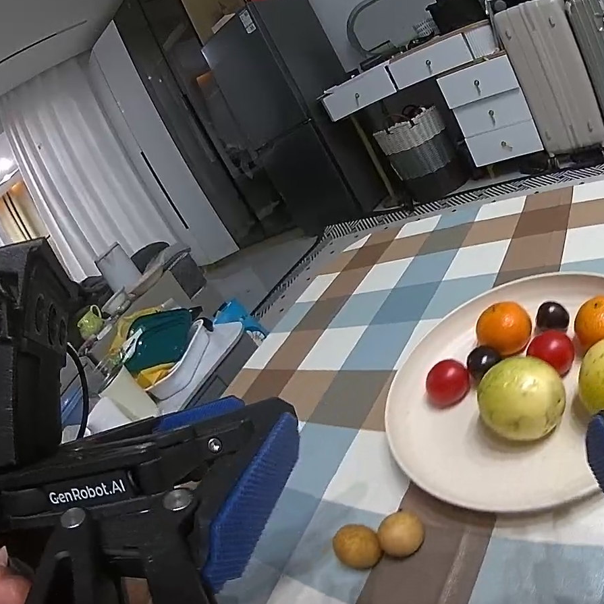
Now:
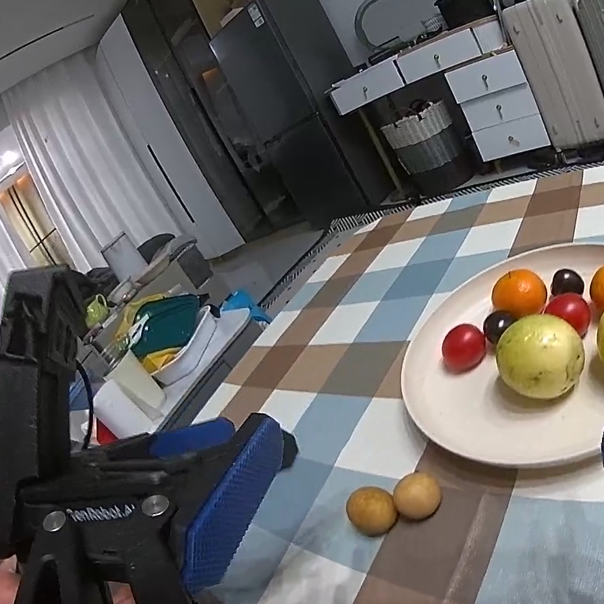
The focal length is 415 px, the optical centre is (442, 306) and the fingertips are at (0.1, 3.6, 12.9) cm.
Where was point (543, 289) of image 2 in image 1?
[528, 323]
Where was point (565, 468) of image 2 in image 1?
[543, 512]
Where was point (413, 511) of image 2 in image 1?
[396, 550]
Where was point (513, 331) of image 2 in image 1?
[494, 374]
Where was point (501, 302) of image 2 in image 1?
[484, 336]
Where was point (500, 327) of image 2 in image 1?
[483, 364]
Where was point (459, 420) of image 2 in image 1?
[441, 459]
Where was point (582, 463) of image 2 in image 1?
[559, 509]
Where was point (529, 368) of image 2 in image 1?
[509, 413]
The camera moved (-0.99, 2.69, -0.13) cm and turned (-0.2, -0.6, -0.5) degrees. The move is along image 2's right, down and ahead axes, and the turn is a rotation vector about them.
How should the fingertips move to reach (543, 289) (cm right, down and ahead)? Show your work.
Same point in image 1: (528, 323)
Lens distortion: small
Corrected for the turn = (528, 323) rotated by (0.2, 0.6, 0.5) degrees = (532, 322)
Parallax in y = 322 - 289 = 33 px
Pixels from centre = 322 - 306 = 16 px
Depth = (focal length * move down - pixels from centre * move ahead) / parallax = (415 * 2.69 - 16 * (-0.13)) / 33 = (1116.35 - (-2.08)) / 33 = 1118.43 / 33 = 33.9 cm
Right of the camera ~ 8.4 cm
Down from the camera ~ -1.4 cm
From the fingertips = (right, down, depth) - fingertips = (8.4, -1.4, 33.9) - (0.1, 3.6, 12.9) = (8.3, -5.0, 21.0) cm
Is that point where the fingertips would close? no
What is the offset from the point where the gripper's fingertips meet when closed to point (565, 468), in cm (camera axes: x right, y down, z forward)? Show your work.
Same point in image 1: (543, 512)
Lens distortion: too large to triangulate
Depth ~ 22.9 cm
Right of the camera ~ 7.4 cm
Down from the camera ~ 9.8 cm
From the fingertips = (right, down, depth) - fingertips = (7.4, 9.8, 22.9) - (0.1, 3.6, 12.9) = (7.3, 6.2, 10.0) cm
Is that point where the fingertips would close? no
